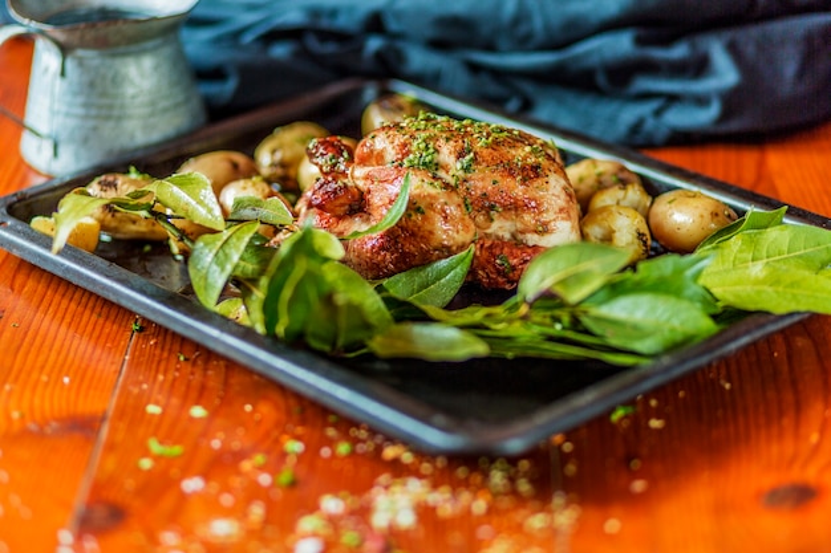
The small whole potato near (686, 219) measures 3.7 centimeters across.
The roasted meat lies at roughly 99.1 centimeters from the camera.
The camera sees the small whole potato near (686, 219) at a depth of 105.6 centimeters.
